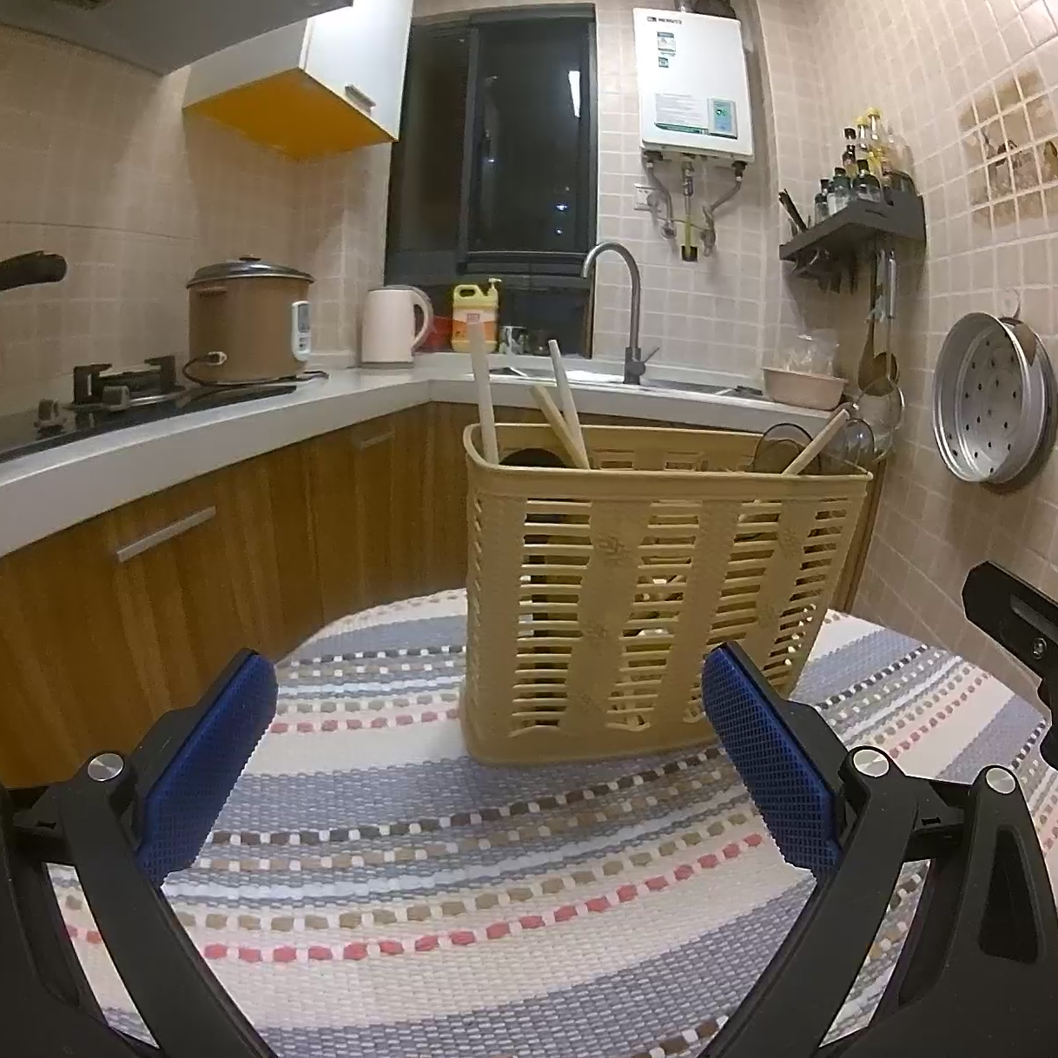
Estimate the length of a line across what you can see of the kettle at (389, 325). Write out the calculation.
Physical size ≈ 20.6 cm
Endpoints: (361, 325), (431, 325)
Size in pixels = 431 − 361 = 70 px
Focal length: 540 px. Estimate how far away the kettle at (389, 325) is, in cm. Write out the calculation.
Distance from the camera = focal length × physical size ÷ size in pixels = 540 × 20.6 ÷ 70 = 158.9 cm
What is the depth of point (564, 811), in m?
0.209
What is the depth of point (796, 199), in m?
1.170
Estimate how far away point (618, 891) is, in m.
0.167
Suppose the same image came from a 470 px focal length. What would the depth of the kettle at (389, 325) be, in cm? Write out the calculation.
Distance from the camera = focal length × physical size ÷ size in pixels = 470 × 20.6 ÷ 70 = 138.3 cm
